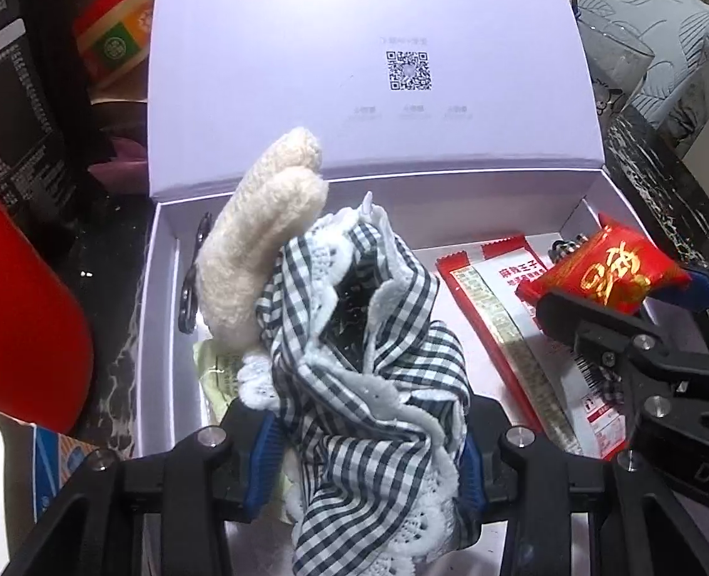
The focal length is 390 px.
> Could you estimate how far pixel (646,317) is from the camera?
14.9 centimeters.
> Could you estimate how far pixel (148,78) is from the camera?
12.7 centimeters.
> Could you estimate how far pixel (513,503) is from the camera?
6.3 centimeters.
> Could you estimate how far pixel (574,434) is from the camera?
14.5 centimeters.
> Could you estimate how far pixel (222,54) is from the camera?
13.1 centimeters.
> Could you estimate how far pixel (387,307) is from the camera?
8.2 centimeters.
